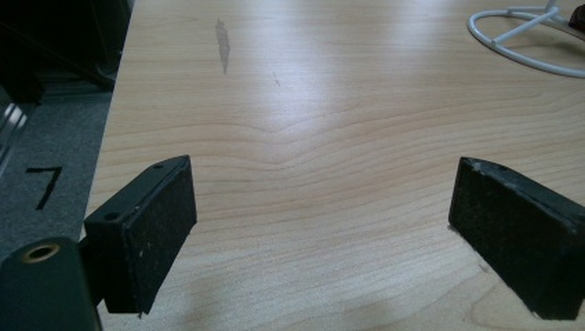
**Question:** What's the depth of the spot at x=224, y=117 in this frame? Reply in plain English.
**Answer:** Approximately 18.2 cm.

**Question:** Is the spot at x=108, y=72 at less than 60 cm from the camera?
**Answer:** no

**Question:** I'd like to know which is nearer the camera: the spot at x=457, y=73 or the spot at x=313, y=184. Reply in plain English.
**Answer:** The spot at x=313, y=184, it seems.

